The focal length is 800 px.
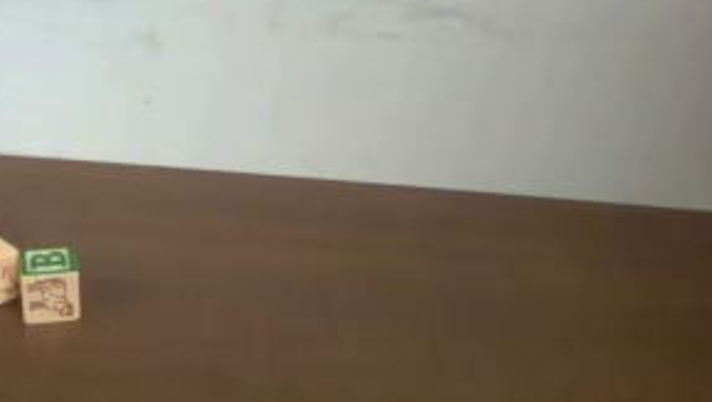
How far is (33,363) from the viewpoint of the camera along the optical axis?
374 mm

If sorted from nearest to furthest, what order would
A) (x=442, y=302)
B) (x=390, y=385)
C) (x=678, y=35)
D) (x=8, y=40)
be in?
(x=390, y=385), (x=442, y=302), (x=8, y=40), (x=678, y=35)

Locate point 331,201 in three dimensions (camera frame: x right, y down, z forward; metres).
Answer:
(-0.020, 0.001, 0.604)

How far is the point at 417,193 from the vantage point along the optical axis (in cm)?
64.0

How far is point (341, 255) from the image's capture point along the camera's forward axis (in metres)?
0.528

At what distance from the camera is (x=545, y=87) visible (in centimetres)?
62.4

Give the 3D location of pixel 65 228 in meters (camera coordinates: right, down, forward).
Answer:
(-0.192, 0.017, 0.507)

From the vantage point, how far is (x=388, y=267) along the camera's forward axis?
523 mm

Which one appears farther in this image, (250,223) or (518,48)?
(518,48)

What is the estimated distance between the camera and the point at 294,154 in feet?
2.055

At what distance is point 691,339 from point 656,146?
0.198m

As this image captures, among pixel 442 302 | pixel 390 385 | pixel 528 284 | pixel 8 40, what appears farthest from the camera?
pixel 8 40

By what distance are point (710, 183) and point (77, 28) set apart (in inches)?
19.48

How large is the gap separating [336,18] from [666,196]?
297mm

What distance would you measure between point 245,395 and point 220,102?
0.282 meters

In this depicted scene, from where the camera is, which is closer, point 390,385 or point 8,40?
point 390,385

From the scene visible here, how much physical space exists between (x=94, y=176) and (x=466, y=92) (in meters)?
0.284

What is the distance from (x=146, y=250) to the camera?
496mm

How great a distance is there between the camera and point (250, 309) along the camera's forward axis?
452mm

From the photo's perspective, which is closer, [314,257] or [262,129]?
[314,257]

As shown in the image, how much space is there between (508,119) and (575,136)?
53 mm

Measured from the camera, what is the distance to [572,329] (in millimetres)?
487

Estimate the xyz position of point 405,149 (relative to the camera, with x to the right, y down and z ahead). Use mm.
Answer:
(35, -39, 635)
